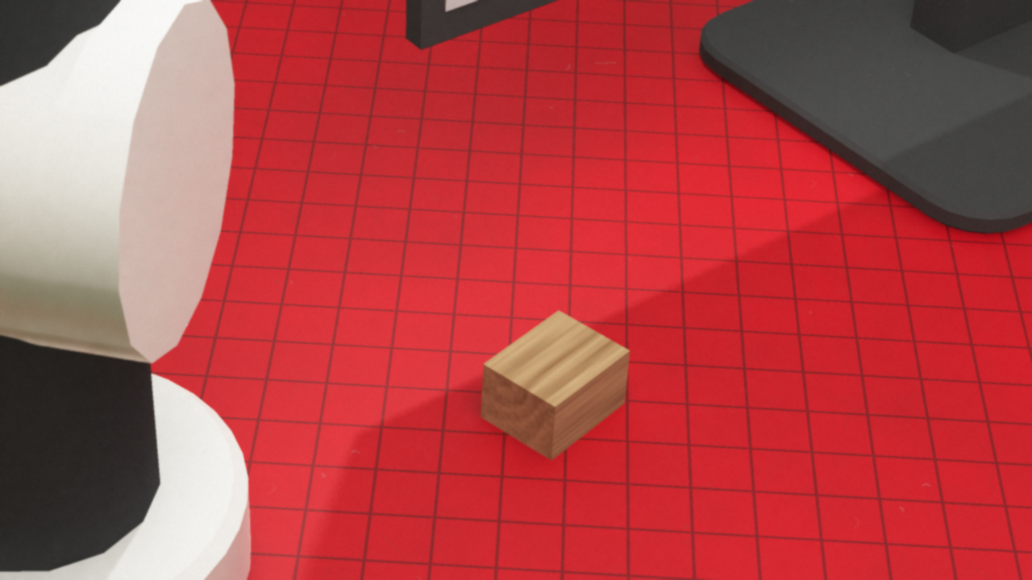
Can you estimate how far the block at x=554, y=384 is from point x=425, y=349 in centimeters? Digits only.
6.4

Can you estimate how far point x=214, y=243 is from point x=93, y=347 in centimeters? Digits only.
6.0

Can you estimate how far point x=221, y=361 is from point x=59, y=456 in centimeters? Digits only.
15.1

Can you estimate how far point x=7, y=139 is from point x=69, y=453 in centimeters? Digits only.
10.6

